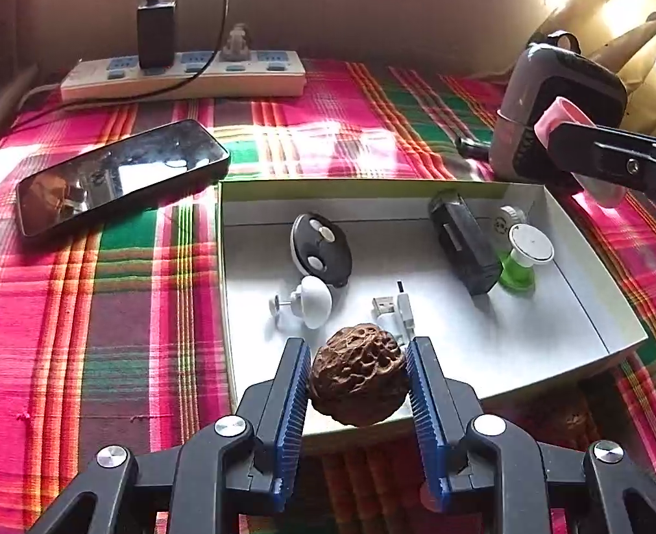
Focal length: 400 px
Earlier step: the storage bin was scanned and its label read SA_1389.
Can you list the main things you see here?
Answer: I see a phone, a power strip, a plaid cloth, a brown wrinkled ball between gripper jaws, and an open box holding a black key fob, a white cable and other small items.
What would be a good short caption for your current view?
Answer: Gripper holding a wrinkled brown ball by an open box
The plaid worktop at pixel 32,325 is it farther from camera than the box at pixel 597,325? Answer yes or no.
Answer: No
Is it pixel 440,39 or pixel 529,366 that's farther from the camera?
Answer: Pixel 440,39
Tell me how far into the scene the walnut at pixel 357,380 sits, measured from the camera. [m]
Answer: Approx. 0.104 meters
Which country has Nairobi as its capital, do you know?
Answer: Kenya
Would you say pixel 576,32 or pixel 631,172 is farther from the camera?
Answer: Pixel 576,32
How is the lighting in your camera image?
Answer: Bright light comes in from the top right, leaving glare patches on the cloth and shadows elsewhere.
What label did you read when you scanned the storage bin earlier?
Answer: The storage bin's label read SA_1389.
